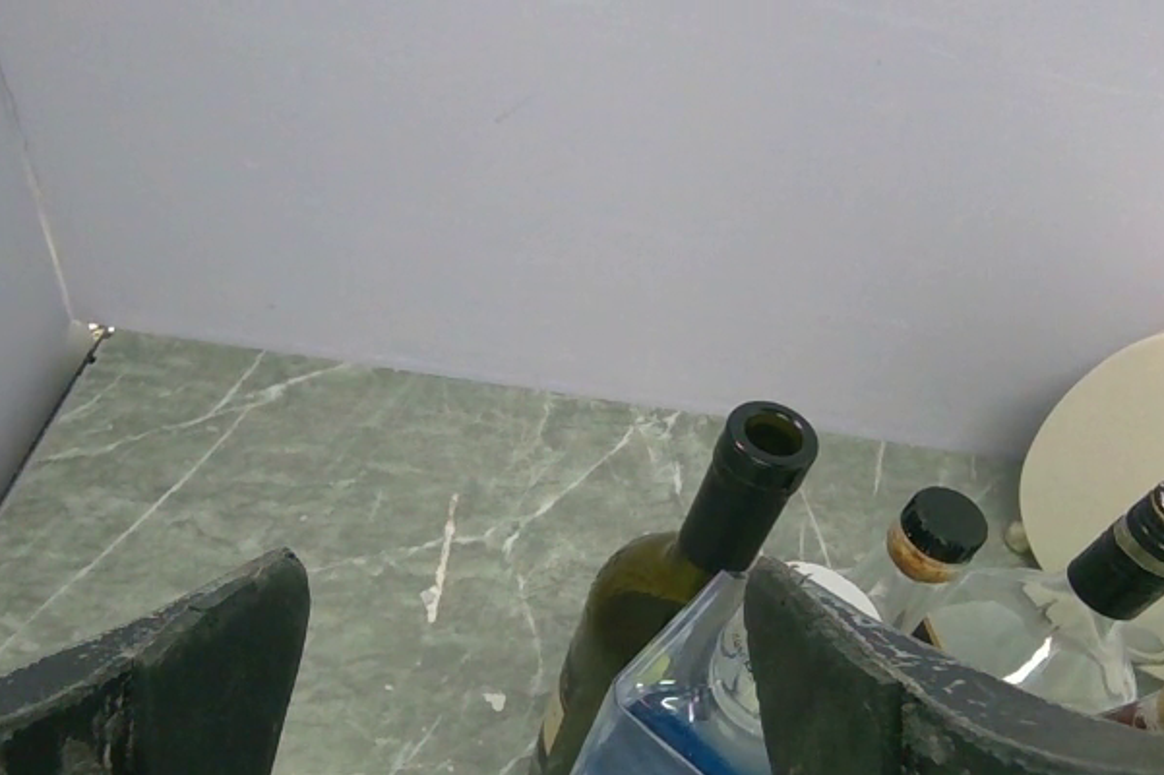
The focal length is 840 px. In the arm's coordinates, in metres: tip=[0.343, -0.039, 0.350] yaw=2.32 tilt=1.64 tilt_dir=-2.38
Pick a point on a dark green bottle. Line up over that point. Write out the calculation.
Dark green bottle: at (659, 570)
Where the gripper would land: below the image
Gap right in the image ≈ 0.066 m
Gap up in the image ≈ 0.097 m
Image right, in the arm's axes = (cos(yaw), sin(yaw)) = (cos(2.32), sin(2.32)) = (-0.681, 0.732)
Image up, in the arm's axes = (-sin(yaw), cos(yaw)) = (-0.732, -0.681)
Move = gap right × image right + gap up × image up = 0.066 × (-0.681, 0.732) + 0.097 × (-0.732, -0.681) = (-0.116, -0.018) m
New position = tip + move = (0.343, -0.039) + (-0.116, -0.018) = (0.227, -0.057) m
Length of the move = √((-0.116)² + (-0.018)²) = 0.117 m
Lined up before the move (within 0.02 m)? 0.117 ≥ 0.02, so no
